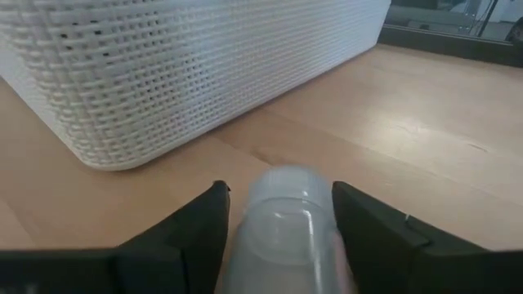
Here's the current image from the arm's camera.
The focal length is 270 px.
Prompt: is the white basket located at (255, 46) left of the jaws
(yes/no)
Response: Yes

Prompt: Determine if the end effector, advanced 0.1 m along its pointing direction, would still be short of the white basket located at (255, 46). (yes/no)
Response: No

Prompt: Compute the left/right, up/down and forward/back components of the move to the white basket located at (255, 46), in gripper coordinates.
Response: Left by 0.014 m, up by 0.056 m and forward by 0.062 m

